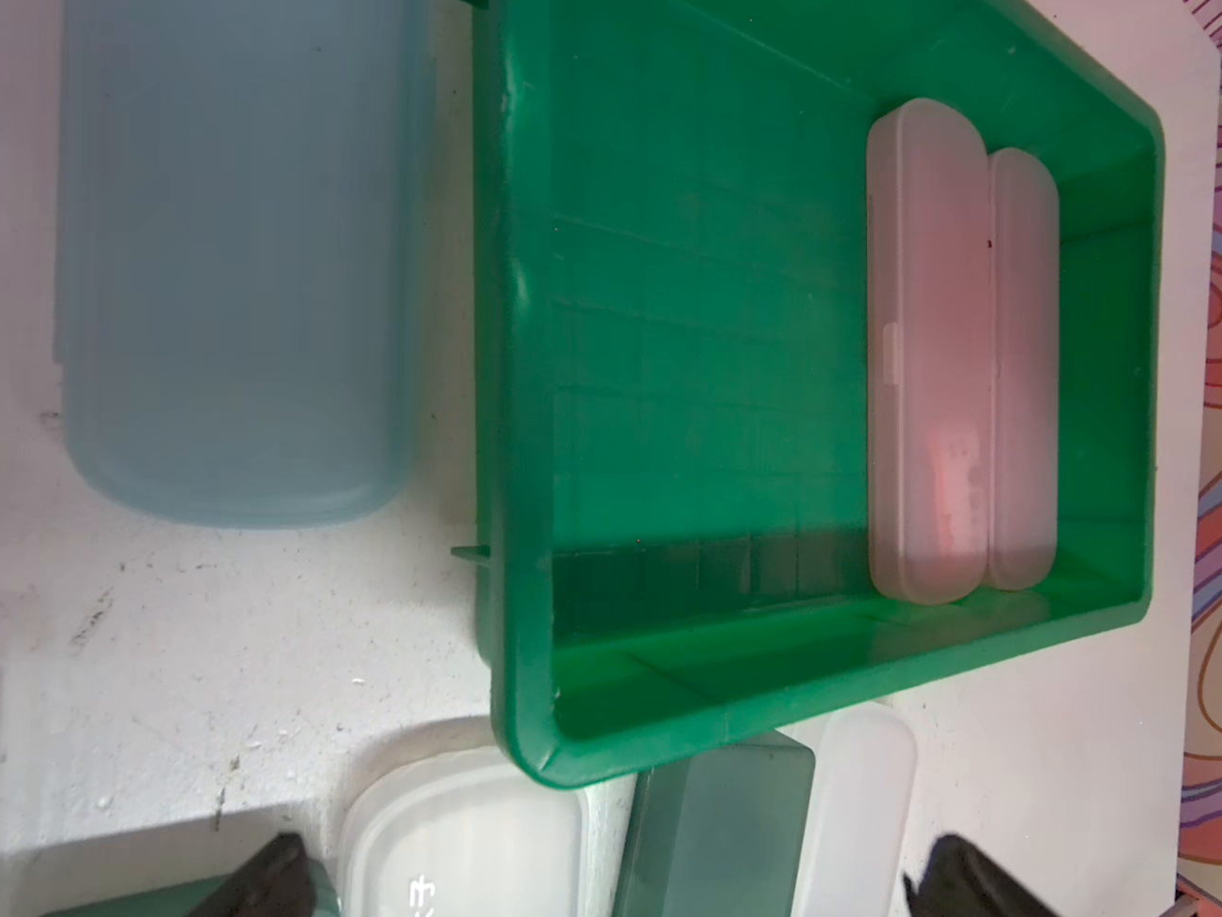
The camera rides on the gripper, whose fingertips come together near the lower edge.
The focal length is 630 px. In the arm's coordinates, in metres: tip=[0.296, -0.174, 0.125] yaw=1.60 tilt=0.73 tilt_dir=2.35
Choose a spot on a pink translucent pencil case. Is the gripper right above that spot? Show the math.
Pink translucent pencil case: at (957, 503)
Spot straight below the gripper: (410, 697)
Error right in the image: about 0.255 m
Error up in the image: about 0.055 m
Image right, in the arm's axes = (cos(yaw), sin(yaw)) = (cos(1.60), sin(1.60)) = (-0.029, 1.000)
Image up, in the arm's axes = (-sin(yaw), cos(yaw)) = (-1.000, -0.029)
Move = error right * image right + error up * image up = 0.255 * (-0.029, 1.000) + 0.055 * (-1.000, -0.029) = (-0.062, 0.253) m
New position = tip + move = (0.296, -0.174) + (-0.062, 0.253) = (0.234, 0.079) m
Distance to move = sqrt((-0.062)^2 + 0.253^2) = 0.260 m
Lined up (within 0.02 m)? 0.260 >= 0.02, so no
